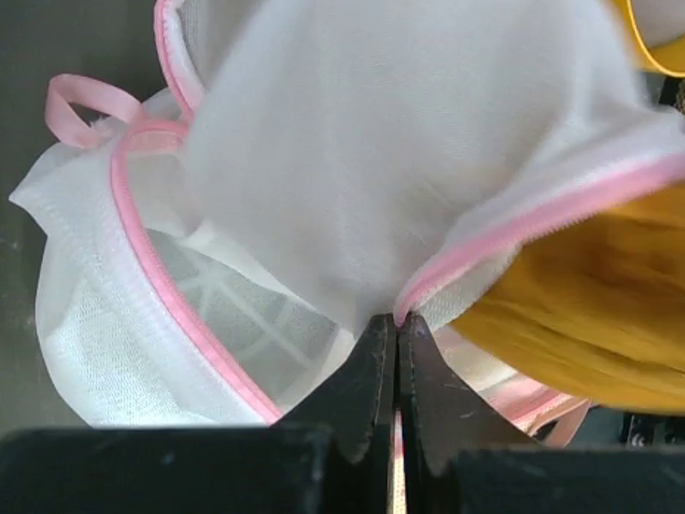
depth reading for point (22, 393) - 25.8 cm
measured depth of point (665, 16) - 26.9 cm
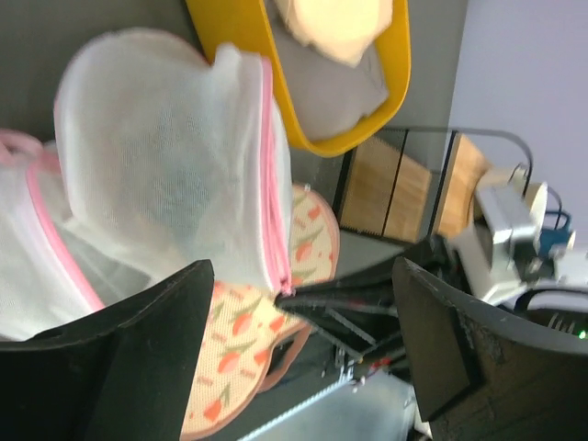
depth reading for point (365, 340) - 27.1 cm
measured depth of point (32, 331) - 25.4 cm
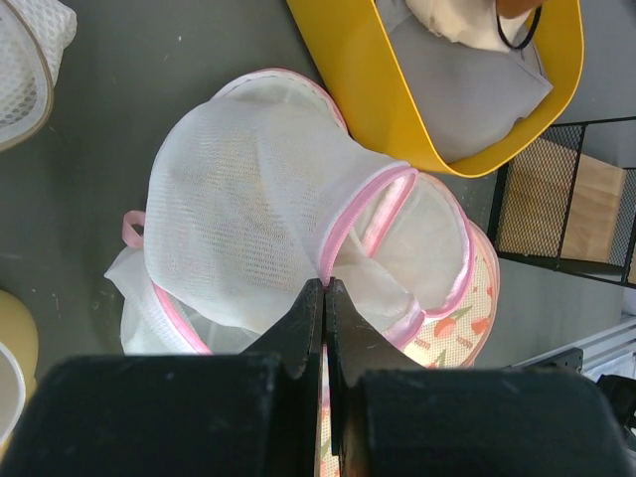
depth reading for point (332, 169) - 14.8 cm
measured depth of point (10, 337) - 20.3 cm
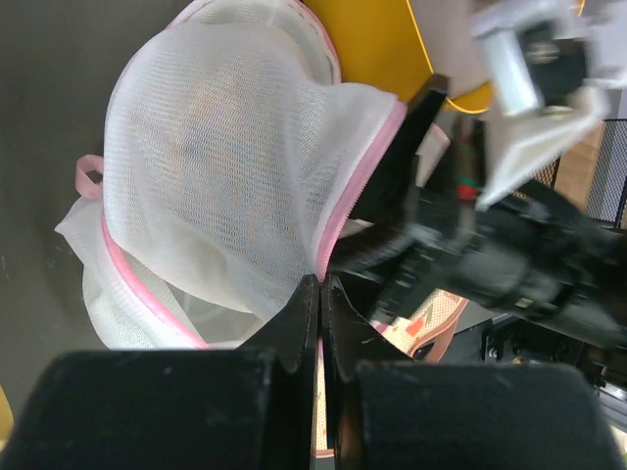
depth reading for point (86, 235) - 20.6 cm
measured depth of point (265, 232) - 15.7 cm
